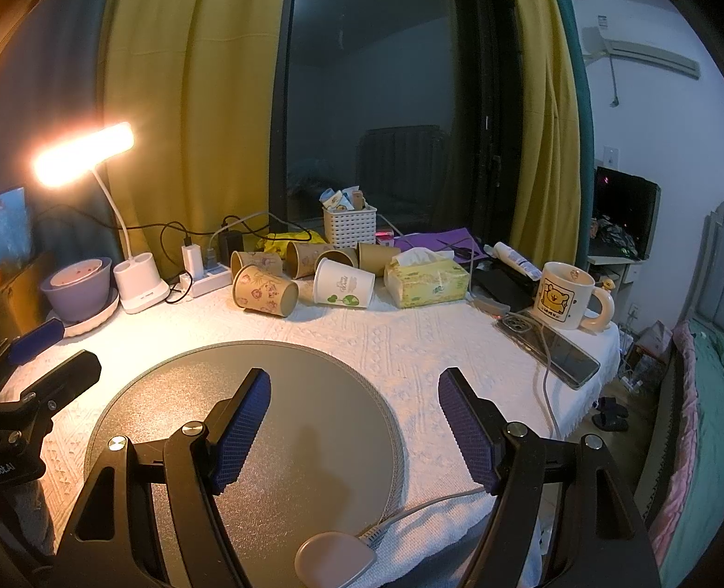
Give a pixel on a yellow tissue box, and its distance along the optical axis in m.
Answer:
(426, 280), 0.432 m

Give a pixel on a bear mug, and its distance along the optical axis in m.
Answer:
[568, 295], 0.356 m

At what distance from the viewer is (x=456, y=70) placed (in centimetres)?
89.1

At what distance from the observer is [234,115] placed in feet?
1.373

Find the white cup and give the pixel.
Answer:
[343,284]

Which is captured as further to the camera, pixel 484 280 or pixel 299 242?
pixel 299 242

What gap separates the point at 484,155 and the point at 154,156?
1.058m

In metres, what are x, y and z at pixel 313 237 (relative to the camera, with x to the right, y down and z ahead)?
(-0.101, -0.120, 0.590)

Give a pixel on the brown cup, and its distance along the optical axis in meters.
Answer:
(264, 292), 0.391 meters

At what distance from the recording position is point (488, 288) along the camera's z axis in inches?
18.10

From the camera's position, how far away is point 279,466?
199mm

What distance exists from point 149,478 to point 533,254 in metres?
1.162

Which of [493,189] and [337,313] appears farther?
[493,189]

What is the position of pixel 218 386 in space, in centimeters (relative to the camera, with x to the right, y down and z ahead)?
(-15.8, 10.2, 27.6)

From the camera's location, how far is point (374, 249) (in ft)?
1.695

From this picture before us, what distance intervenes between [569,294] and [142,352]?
63.0cm

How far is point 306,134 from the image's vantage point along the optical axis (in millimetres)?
630

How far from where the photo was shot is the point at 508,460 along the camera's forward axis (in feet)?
0.209

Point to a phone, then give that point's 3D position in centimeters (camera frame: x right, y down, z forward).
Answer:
(551,346), at (26.2, 7.2, 32.7)

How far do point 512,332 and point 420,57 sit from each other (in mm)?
1028

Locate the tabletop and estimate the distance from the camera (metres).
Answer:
[428,344], 0.360 metres

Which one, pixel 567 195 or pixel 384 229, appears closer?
pixel 384 229

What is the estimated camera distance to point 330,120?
0.664 meters
